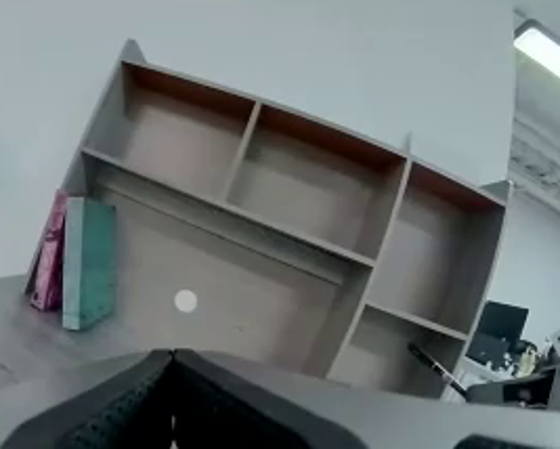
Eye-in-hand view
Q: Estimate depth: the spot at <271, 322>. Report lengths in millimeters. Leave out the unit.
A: 708
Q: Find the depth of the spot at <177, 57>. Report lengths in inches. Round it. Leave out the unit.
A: 28
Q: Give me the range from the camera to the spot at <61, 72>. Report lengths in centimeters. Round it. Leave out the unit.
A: 65
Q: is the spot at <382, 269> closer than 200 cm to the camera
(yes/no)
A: Yes
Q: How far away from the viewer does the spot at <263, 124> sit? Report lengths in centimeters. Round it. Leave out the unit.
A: 70
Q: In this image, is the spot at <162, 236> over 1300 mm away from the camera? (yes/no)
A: No
